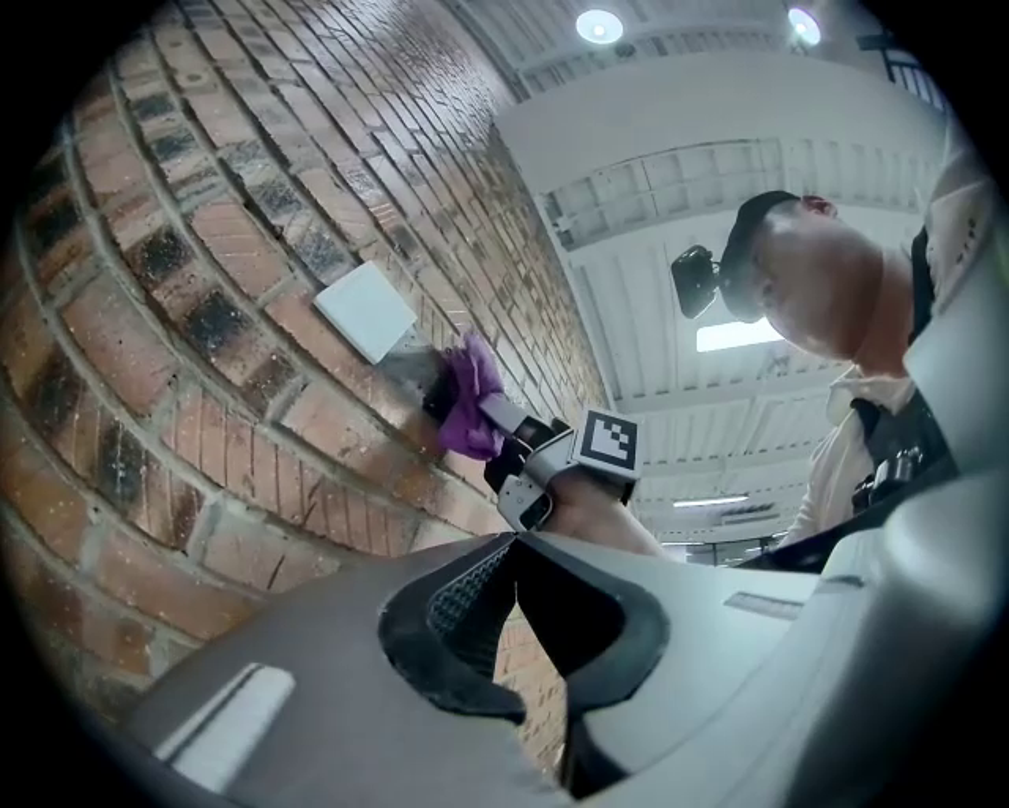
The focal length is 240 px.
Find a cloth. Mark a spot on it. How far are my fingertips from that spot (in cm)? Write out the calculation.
Where the fingertips would meet: pixel (522, 512), depth ≈ 11.0 cm
Cloth: pixel (467, 433), depth ≈ 28.1 cm
Forward = object depth - fingertip depth = 28.1 - 11.0 = 17.1 cm
Right of the fingertips ≈ -5.4 cm
Down from the fingertips ≈ -1.7 cm
Straight-line distance = √(forward² + right² + down²) = √(17.1² + (-5.4)² + (-1.7)²) = 18.0 cm
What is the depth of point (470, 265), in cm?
40.8
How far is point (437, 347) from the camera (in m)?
0.318
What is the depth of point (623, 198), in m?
0.986
